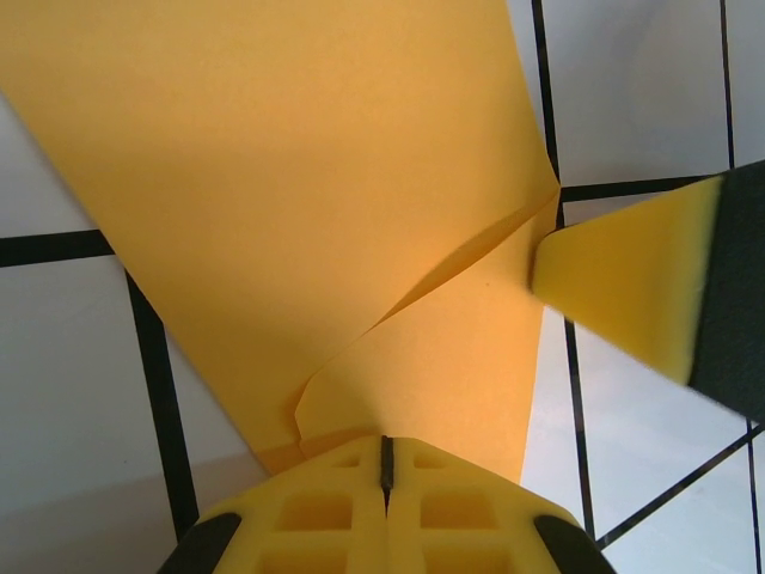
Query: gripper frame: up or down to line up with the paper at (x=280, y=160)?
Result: It's up.
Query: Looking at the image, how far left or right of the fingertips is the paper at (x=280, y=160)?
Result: Probably 0.020 meters left.
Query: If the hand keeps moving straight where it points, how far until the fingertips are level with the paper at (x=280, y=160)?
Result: 0.018 meters or so.
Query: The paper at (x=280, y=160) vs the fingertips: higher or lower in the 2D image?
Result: The paper at (x=280, y=160) is higher in the 2D image.
